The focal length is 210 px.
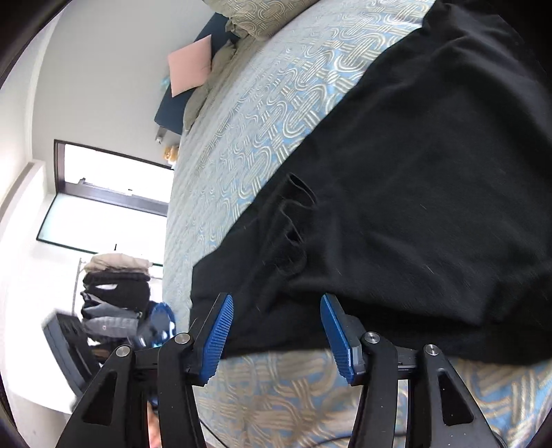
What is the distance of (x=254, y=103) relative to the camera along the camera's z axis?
433 mm

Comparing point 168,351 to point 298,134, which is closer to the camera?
point 168,351

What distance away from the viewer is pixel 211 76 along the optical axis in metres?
1.07

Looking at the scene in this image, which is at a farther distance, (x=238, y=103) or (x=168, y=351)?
(x=238, y=103)

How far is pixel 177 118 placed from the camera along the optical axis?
59.26 inches

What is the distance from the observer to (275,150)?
31.1 centimetres

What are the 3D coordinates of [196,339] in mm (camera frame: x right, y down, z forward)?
(-33, 41, 77)

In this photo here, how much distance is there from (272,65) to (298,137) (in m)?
0.34

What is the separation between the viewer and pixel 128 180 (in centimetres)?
218.5

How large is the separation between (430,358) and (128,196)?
10.446 feet

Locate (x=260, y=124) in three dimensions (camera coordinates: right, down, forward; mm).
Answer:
(-31, -234, 378)

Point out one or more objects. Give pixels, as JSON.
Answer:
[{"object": "pants", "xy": [397, 172]}]

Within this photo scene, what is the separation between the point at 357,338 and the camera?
0.256 feet

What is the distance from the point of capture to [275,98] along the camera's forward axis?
353 mm

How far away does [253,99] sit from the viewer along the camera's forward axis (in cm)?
44.3

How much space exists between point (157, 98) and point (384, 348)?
2.33 meters

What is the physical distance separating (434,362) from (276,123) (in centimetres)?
37.4

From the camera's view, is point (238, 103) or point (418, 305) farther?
point (238, 103)
